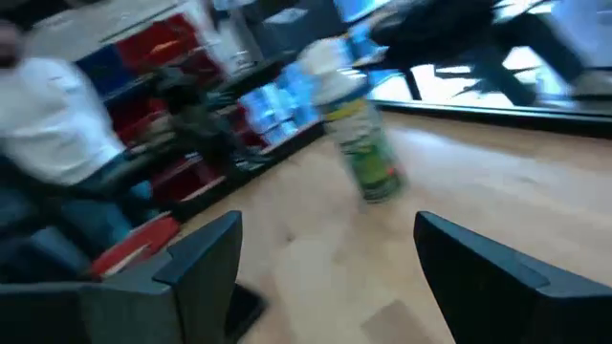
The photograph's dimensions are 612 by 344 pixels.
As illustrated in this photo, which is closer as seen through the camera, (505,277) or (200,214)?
(505,277)

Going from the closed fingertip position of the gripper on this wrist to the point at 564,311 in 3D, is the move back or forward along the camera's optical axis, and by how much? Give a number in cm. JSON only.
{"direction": "back", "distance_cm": 5.7}

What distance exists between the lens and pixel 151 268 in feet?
0.211

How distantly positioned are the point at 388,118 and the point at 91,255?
0.712 metres

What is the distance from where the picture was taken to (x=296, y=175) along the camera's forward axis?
640mm

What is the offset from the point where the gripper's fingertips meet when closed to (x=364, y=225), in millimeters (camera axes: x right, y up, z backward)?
(64, -48, -286)

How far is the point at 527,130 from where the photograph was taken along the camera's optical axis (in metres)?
0.406

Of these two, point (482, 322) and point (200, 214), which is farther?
point (200, 214)

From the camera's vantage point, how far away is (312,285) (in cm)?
34.6

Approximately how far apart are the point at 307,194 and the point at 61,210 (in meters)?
0.515

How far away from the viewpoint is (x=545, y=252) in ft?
0.823

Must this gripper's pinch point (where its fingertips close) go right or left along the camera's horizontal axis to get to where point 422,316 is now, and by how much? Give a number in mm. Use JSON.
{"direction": "right", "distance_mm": 85}

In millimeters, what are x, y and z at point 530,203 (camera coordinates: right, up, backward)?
(220, -30, -301)

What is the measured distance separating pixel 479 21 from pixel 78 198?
51.24 inches

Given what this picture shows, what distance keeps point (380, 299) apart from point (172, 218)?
0.531m

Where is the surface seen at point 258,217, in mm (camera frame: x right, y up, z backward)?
(-86, -80, -557)

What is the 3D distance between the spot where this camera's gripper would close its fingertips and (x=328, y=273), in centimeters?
26.1

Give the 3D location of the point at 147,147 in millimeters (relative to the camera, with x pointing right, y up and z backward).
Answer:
(-286, 46, -553)

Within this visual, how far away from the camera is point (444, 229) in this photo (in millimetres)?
89

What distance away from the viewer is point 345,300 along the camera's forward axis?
306mm

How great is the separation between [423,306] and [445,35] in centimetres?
111.7

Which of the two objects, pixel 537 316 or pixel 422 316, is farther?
pixel 422 316

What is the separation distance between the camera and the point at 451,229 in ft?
0.288

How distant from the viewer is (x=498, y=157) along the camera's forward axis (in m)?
0.385

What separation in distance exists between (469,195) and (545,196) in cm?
7.1

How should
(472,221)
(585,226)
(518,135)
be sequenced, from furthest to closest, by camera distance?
1. (518,135)
2. (472,221)
3. (585,226)

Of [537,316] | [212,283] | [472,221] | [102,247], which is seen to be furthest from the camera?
[102,247]
